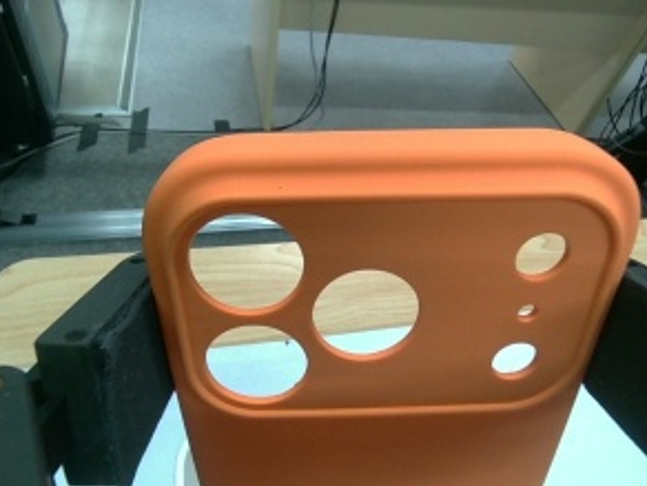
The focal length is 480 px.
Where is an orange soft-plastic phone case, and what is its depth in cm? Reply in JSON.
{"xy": [406, 440], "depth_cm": 8.3}
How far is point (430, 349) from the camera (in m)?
0.074
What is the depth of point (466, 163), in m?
0.060
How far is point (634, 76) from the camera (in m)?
1.775
